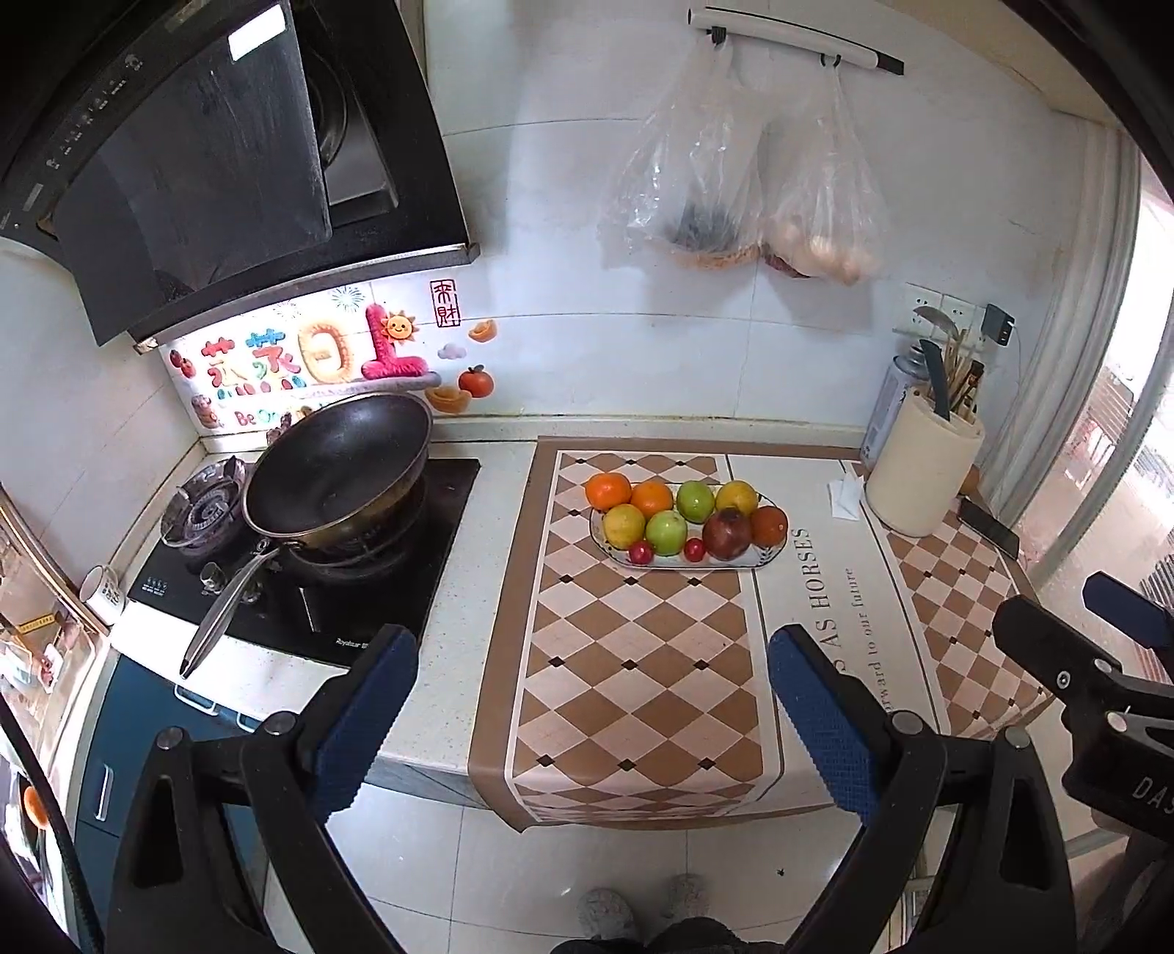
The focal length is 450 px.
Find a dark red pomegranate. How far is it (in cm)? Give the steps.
Pixel: (728, 534)
Edge pixels: (727, 508), (727, 561)
Size in the image = 561 - 508 = 53 px
Actual size ≈ 6.8 cm
Distance = focal length * actual size / size in the image = 450 * 6.8 / 53 = 57.7 cm
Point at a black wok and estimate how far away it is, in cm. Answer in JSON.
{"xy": [337, 463], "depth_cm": 65.3}
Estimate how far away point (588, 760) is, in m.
0.410
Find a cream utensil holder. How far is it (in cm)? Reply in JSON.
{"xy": [921, 470], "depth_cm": 53.6}
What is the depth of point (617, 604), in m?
0.552
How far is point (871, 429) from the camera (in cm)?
69.8
